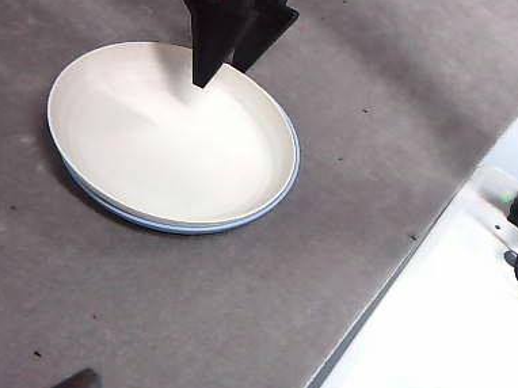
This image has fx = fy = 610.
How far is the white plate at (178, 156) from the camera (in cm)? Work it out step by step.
Real size ≈ 20.7 cm
Opposite edges: (52, 88), (287, 189)
Size in pixels = √((287 - 52)² + (189 - 88)²) = 256 px
Distance from the camera = focal length · real size / size in pixels = 610 · 20.7 / 256 = 49.3 cm
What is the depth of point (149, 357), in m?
0.43
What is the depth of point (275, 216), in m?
0.54
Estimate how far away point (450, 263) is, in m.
0.56
